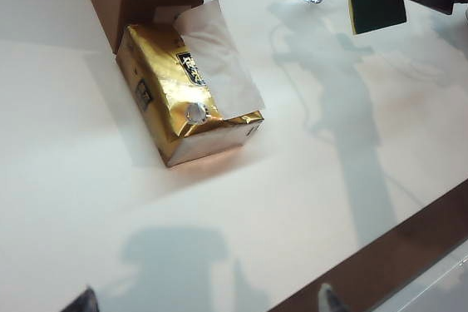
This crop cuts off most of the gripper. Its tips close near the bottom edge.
The straight-line distance between the gripper tips and the tissue pack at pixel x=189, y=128 is 10 in.
